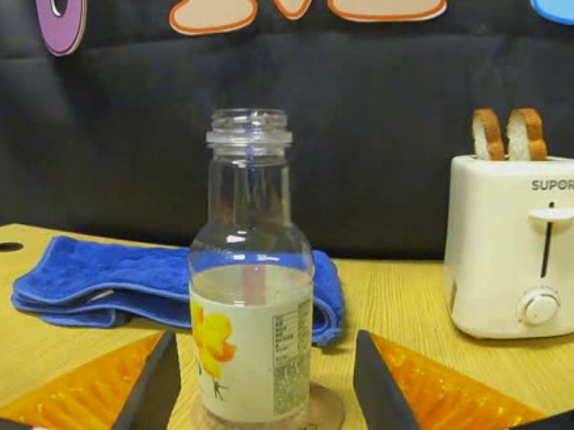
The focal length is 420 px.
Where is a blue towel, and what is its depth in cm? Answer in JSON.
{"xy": [93, 285], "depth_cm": 33.4}
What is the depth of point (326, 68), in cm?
51.7
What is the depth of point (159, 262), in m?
0.427
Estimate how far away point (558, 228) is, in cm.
25.5
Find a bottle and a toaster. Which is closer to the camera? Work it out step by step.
Bottle: pixel (250, 252), depth ≈ 17.3 cm
Toaster: pixel (530, 203), depth ≈ 26.3 cm
Depths: 17.3 < 26.3
Answer: bottle
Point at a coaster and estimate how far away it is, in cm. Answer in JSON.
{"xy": [325, 409], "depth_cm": 21.9}
